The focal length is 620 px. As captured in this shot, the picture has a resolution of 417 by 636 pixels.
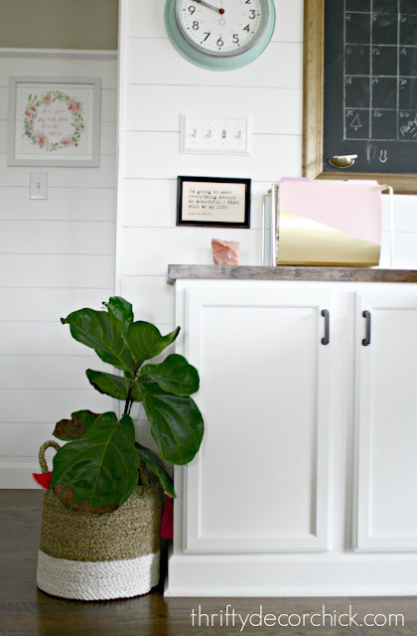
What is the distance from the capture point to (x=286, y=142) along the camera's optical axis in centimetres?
201

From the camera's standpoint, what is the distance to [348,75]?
2.01m

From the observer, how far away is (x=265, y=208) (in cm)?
199

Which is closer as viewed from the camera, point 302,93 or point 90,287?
point 302,93

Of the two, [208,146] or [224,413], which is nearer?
[224,413]

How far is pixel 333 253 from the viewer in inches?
69.0

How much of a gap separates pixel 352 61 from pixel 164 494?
149cm

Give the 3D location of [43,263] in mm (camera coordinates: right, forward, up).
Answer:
(-786, 2943, 257)

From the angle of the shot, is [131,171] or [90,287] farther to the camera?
[90,287]

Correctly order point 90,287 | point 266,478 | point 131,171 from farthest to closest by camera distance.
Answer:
point 90,287 > point 131,171 > point 266,478

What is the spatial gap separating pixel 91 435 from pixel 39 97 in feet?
6.49

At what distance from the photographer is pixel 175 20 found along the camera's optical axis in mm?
1960

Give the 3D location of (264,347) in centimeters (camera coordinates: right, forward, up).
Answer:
(15, 166, -8)

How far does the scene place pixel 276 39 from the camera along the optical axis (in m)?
2.01

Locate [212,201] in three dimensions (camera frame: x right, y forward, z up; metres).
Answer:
(0.01, 1.99, 0.37)

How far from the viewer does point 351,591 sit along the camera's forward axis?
1663 millimetres

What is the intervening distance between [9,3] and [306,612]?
9.34ft

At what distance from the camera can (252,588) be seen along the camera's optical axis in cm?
165

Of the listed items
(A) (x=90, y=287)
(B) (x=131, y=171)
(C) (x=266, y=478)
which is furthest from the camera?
(A) (x=90, y=287)

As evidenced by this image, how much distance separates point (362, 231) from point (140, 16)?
100cm

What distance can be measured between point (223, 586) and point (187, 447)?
420 millimetres

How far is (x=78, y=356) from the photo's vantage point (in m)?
2.94

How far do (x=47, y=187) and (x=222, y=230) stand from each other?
1.27 m
